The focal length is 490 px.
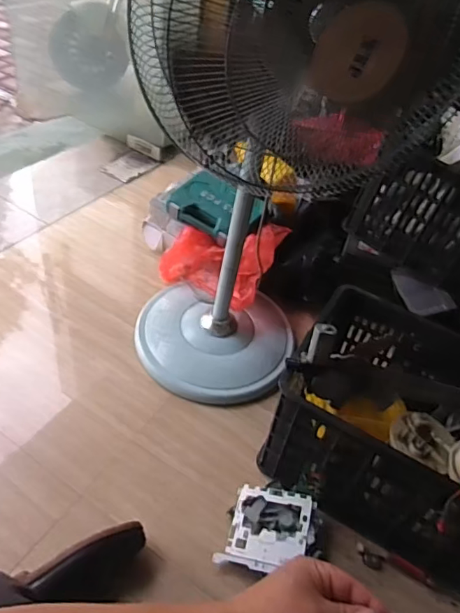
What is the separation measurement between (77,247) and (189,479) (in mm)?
801

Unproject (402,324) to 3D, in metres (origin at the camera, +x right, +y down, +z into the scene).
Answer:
(0.378, 0.037, 1.072)

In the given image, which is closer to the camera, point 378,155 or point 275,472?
point 378,155

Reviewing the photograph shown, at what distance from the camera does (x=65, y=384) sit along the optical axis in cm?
114.1

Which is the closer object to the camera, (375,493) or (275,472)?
(375,493)

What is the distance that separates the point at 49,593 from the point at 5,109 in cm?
218.2

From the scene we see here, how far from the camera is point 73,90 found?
92.53 inches

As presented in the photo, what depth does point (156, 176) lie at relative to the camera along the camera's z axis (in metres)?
1.815

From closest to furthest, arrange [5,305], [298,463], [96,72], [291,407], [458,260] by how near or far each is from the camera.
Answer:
[291,407]
[298,463]
[458,260]
[5,305]
[96,72]

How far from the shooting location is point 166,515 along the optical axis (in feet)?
3.205

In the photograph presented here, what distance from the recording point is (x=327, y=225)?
56.85 inches

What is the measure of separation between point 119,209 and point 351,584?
4.645 ft

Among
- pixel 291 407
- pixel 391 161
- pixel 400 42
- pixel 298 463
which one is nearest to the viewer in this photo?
pixel 400 42

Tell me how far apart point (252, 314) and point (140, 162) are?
0.895 metres

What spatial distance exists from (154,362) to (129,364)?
69mm

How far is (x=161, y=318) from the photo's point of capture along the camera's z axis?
126.7cm

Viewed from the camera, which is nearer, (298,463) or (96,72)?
(298,463)

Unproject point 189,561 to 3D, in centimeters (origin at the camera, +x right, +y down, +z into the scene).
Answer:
(-7.2, 45.6, 92.4)

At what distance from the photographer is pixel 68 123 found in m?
2.065

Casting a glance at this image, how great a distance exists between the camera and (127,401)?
1.138 metres

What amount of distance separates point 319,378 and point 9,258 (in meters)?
0.984

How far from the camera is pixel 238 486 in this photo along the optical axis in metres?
1.004

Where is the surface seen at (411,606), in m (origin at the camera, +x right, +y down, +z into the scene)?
(0.334, 0.547, 0.936)
